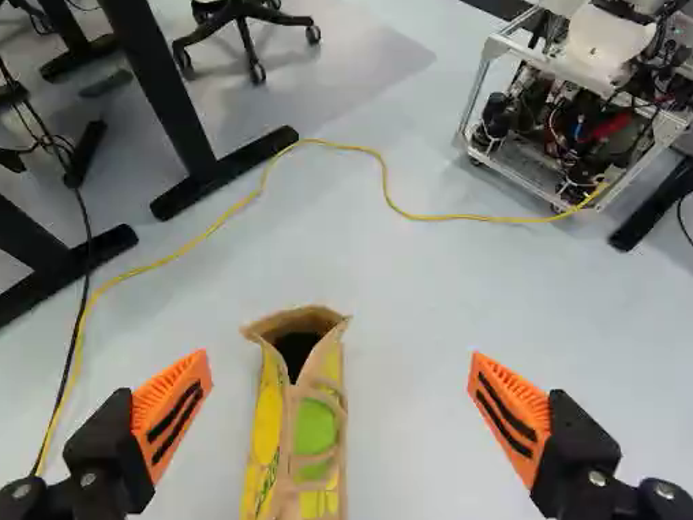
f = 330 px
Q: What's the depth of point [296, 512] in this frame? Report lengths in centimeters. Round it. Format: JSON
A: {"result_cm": 46}
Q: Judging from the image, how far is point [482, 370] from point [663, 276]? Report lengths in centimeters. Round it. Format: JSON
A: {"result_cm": 120}
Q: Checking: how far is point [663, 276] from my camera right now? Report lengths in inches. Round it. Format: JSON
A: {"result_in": 39}
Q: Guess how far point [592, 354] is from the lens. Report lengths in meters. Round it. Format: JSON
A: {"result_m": 0.86}
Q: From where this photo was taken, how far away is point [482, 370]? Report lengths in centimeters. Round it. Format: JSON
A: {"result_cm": 16}
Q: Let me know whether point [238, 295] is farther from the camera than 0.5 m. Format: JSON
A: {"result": true}
